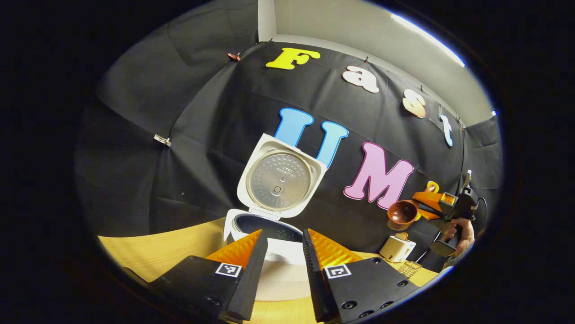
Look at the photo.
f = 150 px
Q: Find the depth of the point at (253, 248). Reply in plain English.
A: Maybe 9.9 cm.
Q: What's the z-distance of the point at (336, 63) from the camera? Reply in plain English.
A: 64.9 cm.
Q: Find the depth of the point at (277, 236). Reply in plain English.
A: It's roughly 38.6 cm from the lens.
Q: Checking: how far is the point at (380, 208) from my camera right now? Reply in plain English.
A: Somewhere near 59.5 cm.
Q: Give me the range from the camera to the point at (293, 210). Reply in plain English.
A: 44.6 cm, roughly.
